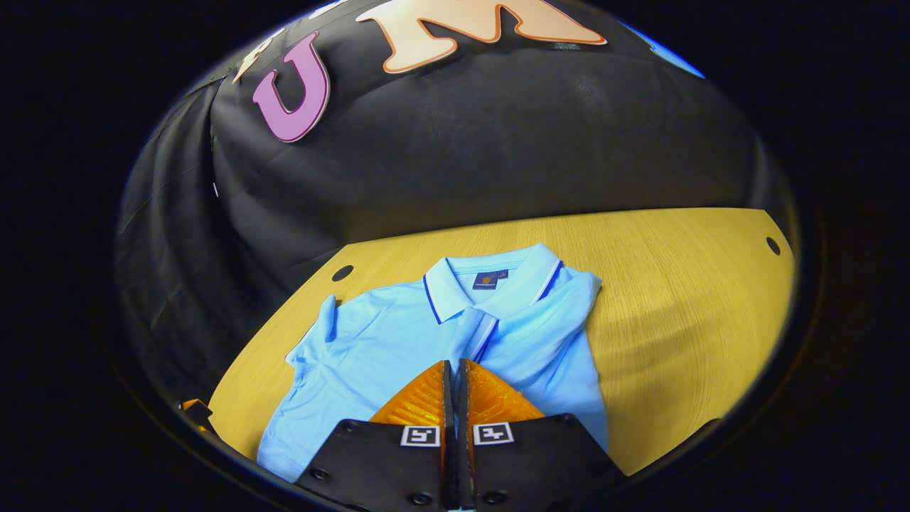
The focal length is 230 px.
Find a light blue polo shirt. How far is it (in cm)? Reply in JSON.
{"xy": [503, 321], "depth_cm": 19.3}
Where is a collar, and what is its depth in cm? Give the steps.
Location: (532, 264)
Endpoints: (427, 294), (553, 276)
Size in the image = √((553 - 427)² + (294 - 276)²) = 127 px
True size ≈ 14.9 cm
Distance from the camera = focal length · true size / size in the image = 230 · 14.9 / 127 = 27.0 cm
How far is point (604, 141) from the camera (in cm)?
22.8
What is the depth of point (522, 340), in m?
0.171
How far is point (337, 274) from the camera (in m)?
0.426
